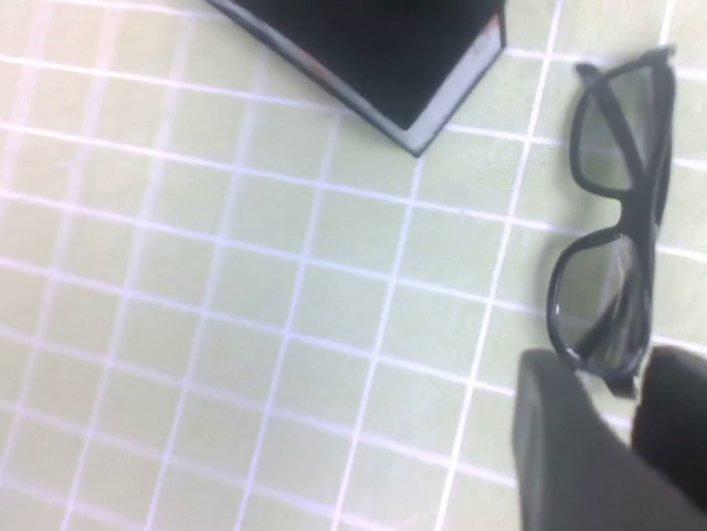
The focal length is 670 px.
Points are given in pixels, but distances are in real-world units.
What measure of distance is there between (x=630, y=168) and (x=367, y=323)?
5.54 inches

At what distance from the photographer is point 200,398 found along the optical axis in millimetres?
353

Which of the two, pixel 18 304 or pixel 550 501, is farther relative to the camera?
pixel 18 304

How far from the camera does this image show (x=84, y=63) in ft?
1.284

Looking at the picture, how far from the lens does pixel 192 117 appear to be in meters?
0.370

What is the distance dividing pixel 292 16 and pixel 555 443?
0.282 meters

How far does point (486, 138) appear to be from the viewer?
1.064 feet

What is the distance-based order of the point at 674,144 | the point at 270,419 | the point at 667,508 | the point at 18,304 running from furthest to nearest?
the point at 18,304
the point at 270,419
the point at 674,144
the point at 667,508

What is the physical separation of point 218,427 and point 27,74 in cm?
24.0

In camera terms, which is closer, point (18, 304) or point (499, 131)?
point (499, 131)

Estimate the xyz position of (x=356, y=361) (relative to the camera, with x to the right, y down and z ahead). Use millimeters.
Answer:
(2, 41, 334)

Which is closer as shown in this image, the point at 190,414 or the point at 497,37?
the point at 497,37

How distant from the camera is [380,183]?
0.338 metres

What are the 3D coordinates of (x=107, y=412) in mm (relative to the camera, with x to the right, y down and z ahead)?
(-132, 72, 367)

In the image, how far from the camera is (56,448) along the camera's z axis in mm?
373

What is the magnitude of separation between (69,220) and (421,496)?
0.246m

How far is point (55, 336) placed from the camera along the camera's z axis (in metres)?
0.380

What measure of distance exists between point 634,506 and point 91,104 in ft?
1.279

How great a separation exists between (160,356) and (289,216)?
10.3 cm

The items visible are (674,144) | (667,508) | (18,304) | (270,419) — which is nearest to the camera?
(667,508)

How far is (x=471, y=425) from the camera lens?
1.035 feet

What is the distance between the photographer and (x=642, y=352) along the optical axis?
294mm

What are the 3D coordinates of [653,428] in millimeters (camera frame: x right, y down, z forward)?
(51, 25, 114)
